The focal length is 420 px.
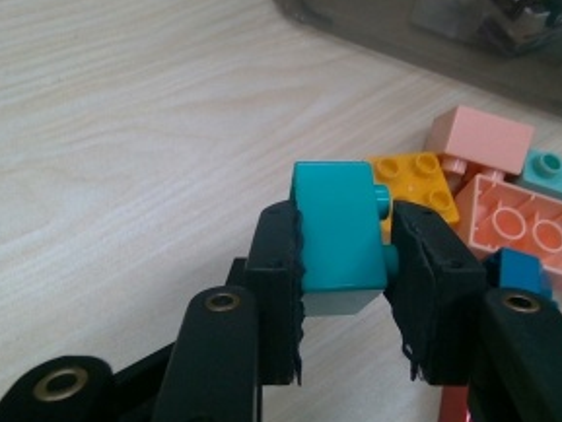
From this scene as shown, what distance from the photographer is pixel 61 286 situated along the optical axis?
154 mm

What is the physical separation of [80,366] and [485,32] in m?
0.196

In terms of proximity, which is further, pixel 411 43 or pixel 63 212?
pixel 411 43

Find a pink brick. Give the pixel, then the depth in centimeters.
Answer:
[481, 137], 15.9 centimeters

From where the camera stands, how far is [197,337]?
2.55 inches

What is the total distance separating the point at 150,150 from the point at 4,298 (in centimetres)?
7.5

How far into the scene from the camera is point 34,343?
0.476 ft

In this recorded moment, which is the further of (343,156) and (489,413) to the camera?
(343,156)

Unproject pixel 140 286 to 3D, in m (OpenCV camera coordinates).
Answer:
(-0.050, 0.027, 0.156)

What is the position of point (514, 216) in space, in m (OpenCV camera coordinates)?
(0.090, 0.002, 0.156)

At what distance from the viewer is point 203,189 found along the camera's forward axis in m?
0.175

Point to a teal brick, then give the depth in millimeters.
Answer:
(337,238), 100 millimeters

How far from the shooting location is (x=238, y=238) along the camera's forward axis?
167 millimetres

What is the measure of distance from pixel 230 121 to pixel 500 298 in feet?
0.479

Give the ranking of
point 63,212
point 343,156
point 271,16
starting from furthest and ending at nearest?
point 271,16
point 343,156
point 63,212

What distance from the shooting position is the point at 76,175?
173 mm

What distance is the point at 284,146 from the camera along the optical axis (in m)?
0.187

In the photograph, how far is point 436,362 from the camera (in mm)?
77

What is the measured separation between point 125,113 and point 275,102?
0.066m

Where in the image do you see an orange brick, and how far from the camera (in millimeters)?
(415, 181), 162 millimeters
